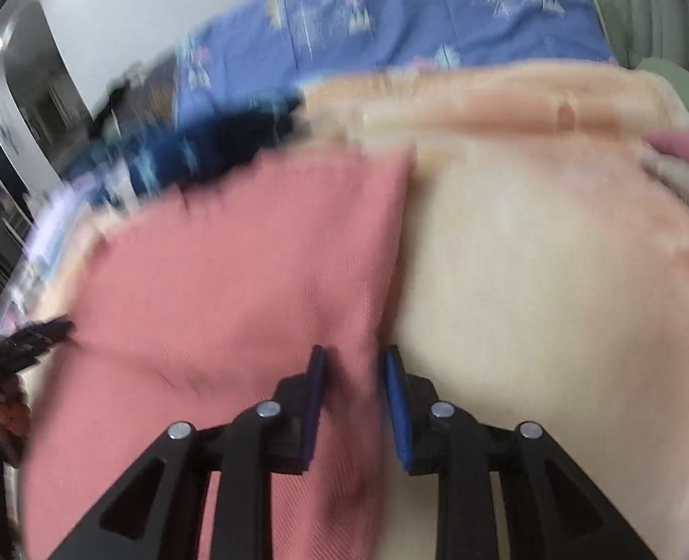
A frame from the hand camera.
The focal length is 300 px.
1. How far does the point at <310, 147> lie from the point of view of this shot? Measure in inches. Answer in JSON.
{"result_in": 12}
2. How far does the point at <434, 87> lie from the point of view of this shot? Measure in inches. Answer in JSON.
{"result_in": 15}
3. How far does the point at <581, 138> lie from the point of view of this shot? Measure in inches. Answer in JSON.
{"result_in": 10}
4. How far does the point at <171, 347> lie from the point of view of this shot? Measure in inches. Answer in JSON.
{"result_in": 6}
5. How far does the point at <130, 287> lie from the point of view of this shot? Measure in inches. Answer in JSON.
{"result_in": 8}
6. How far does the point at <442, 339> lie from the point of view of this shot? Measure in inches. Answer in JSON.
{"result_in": 4}
